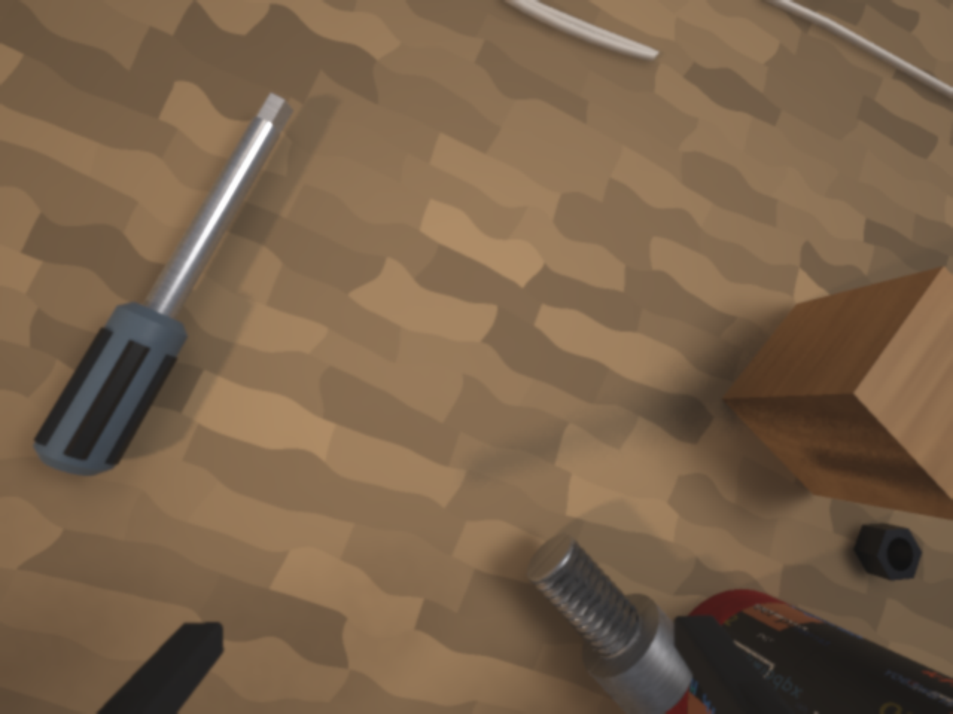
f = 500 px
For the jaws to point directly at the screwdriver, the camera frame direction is up.
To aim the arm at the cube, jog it 0.12m to the right and 0.04m up.
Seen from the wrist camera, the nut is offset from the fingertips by 0.18m to the right.
